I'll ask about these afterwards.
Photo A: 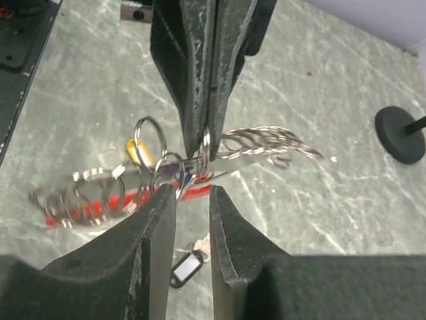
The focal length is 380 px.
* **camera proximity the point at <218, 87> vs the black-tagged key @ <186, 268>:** the point at <218, 87>
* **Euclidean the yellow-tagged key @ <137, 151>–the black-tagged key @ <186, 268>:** 0.140 m
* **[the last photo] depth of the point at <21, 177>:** 0.379 m
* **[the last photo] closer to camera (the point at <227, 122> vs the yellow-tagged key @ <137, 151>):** the yellow-tagged key @ <137, 151>
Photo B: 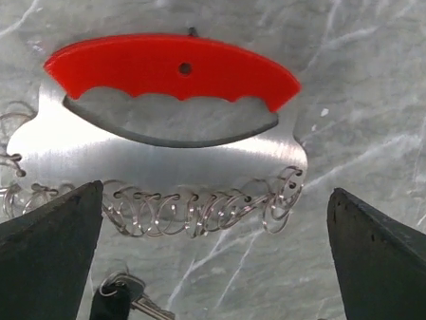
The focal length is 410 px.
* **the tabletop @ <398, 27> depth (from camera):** 0.204 m
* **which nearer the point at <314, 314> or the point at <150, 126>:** the point at <150, 126>
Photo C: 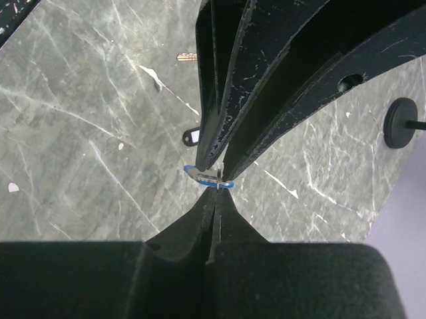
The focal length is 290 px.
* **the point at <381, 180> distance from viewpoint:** 0.616 m
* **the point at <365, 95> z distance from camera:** 0.527 m
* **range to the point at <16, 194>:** 0.286 m
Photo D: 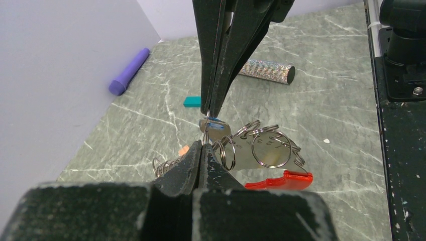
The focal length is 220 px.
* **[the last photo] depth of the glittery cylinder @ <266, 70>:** 0.479 m
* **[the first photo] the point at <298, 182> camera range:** 0.542 m
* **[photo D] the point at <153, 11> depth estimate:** 0.812 m
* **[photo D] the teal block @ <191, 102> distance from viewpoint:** 0.537 m
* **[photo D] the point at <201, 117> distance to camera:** 0.507 m
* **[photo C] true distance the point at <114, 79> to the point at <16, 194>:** 0.148 m
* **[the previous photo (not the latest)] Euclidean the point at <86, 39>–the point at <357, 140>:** 0.486 m
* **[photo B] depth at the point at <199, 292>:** 0.257 m
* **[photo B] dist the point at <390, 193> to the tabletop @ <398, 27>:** 0.102 m
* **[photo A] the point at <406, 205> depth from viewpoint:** 0.627 m
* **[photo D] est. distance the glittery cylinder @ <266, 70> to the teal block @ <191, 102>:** 0.192 m
